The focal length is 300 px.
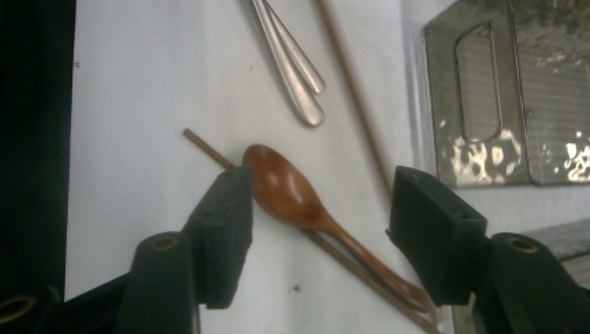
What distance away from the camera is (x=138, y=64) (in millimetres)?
185

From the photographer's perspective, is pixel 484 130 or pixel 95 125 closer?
pixel 95 125

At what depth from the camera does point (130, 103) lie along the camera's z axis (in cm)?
18.1

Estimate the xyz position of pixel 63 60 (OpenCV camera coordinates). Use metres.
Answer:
(-0.138, -0.064, 0.179)

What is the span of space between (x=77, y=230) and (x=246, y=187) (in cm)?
13.0

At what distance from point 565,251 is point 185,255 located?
255mm

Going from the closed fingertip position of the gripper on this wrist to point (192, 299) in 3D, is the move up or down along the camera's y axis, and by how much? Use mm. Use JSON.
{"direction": "down", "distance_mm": 17}

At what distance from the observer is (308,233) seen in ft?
0.69

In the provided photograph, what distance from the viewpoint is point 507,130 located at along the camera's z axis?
7.75 inches

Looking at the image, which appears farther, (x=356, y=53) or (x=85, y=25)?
(x=356, y=53)

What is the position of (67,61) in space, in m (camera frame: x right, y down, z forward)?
(-0.134, -0.062, 0.177)

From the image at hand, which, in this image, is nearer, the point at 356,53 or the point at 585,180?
the point at 356,53

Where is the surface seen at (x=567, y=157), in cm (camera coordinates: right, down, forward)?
(29.0, -1.0, 32.0)

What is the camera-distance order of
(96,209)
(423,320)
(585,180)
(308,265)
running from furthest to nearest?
(585,180), (423,320), (308,265), (96,209)

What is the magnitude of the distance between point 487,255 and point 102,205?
0.18 meters

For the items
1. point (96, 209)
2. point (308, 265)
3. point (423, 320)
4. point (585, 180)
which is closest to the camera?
point (96, 209)

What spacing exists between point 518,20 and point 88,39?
1.119 feet

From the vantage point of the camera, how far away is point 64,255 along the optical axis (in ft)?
0.54

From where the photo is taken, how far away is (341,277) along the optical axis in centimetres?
21.7

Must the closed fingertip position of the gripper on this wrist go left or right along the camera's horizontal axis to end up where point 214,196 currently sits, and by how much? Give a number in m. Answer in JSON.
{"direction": "left", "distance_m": 0.030}

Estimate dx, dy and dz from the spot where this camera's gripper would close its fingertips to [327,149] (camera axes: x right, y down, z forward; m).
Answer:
(0.016, -0.020, 0.112)

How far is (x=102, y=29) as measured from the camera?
0.591 ft

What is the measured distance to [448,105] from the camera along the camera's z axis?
9.53 inches

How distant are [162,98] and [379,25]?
0.18 m

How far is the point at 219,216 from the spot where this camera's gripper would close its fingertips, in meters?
0.05

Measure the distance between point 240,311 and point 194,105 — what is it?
134 mm

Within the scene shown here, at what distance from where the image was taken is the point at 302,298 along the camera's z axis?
205mm
